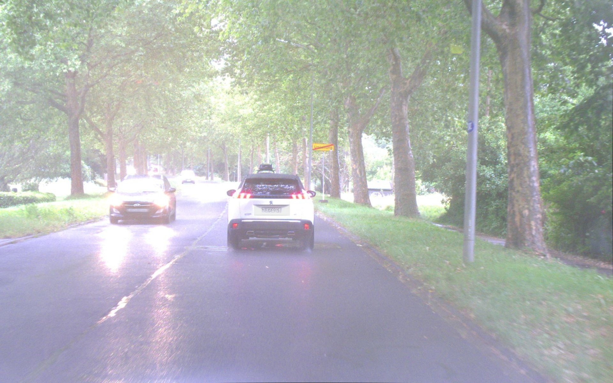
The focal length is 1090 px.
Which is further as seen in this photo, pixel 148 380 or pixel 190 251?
pixel 190 251

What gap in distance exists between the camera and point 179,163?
21.1m

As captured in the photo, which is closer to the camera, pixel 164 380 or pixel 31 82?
pixel 164 380

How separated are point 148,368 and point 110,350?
890 millimetres

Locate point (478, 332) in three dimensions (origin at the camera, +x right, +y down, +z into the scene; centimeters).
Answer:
(174, 143, 1092)

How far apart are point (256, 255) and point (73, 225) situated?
33.5 ft

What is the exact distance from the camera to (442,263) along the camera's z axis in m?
16.6

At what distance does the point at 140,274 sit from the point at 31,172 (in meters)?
63.7

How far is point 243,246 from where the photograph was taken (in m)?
21.1

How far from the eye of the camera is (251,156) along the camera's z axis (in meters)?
21.3

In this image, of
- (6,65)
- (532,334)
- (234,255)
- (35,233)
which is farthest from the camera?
(6,65)

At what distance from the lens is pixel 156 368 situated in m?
8.62

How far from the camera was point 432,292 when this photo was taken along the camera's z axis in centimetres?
1437

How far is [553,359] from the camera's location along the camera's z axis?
28.1ft

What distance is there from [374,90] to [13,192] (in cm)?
3423

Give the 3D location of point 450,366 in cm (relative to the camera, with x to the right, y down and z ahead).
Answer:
(117, 144, 881)

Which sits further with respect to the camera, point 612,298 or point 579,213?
point 579,213

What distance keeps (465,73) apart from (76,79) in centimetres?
3136

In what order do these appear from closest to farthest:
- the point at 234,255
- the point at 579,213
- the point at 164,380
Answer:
the point at 164,380
the point at 234,255
the point at 579,213

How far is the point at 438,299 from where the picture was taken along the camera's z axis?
13614mm

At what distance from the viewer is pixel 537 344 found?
894cm

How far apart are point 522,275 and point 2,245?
11571 mm

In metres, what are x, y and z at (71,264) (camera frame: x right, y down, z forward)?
(-3.84, 1.26, 18.08)
